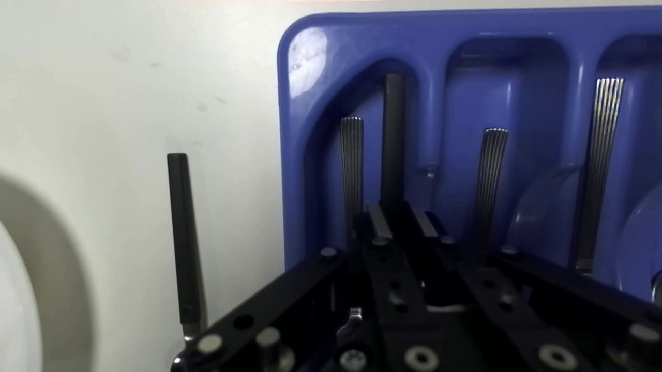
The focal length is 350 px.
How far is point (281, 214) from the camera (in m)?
0.228
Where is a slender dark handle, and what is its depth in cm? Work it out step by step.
Location: (178, 161)
Endpoints: (177, 153), (191, 324)
Size in the image = sqrt((191 - 177)**2 + (324 - 153)**2) = 172 px
Physical size ~ 11.3 cm
Distance = focal length * physical size / size in the image = 350 * 11.3 / 172 = 23.0 cm
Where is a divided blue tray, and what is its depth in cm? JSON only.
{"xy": [502, 67], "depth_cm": 20.0}
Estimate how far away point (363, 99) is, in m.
0.204
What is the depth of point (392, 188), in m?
0.162
